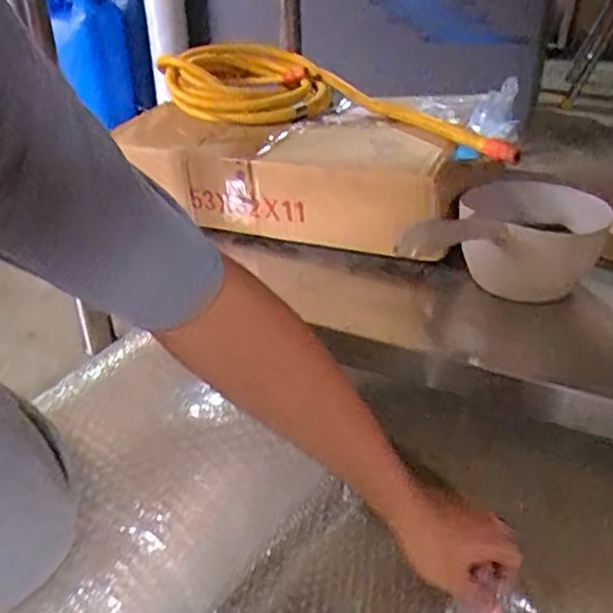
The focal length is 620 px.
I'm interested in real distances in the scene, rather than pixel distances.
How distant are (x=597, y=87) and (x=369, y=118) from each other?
1580 millimetres

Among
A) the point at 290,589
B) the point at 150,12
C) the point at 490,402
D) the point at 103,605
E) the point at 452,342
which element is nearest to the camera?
the point at 103,605

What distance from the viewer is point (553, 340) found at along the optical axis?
2.484 ft

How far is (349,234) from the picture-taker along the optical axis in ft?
2.516

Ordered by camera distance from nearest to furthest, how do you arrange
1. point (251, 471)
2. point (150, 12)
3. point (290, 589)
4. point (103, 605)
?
point (103, 605) < point (251, 471) < point (290, 589) < point (150, 12)

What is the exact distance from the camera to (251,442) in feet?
1.659

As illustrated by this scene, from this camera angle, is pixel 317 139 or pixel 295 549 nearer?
pixel 295 549

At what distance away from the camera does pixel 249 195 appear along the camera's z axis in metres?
0.825

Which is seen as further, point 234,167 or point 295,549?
point 234,167

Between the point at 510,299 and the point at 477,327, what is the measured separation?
2.53 inches

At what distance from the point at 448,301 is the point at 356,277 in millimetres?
121

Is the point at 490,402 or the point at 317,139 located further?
the point at 317,139

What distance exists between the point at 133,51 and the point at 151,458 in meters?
1.707

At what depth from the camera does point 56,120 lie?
11.85 inches

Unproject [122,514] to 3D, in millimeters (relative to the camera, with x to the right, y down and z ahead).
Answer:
(-133, 151, 451)

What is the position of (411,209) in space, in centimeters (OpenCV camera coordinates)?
(11.6, -10.7, 68.8)

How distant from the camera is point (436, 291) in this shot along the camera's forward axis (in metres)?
0.757

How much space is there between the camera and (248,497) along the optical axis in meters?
0.497

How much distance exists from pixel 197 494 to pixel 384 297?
400 millimetres

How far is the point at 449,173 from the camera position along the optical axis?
720 millimetres

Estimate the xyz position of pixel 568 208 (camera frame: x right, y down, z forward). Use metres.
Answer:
(0.300, -0.112, 0.711)

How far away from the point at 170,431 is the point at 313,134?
1.505ft

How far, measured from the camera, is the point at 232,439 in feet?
1.643
